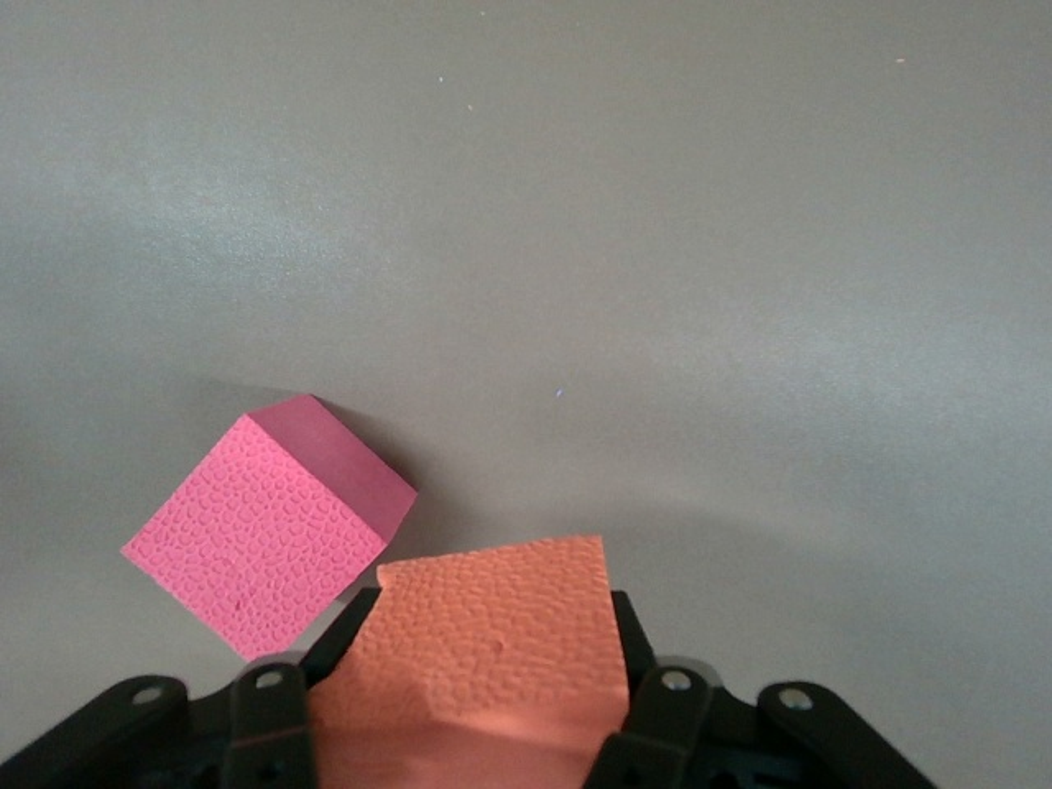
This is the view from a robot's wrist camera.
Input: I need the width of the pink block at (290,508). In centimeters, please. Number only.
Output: 7.9
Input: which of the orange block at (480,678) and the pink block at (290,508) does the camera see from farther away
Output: pink block
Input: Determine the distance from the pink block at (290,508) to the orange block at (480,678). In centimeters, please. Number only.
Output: 11.5
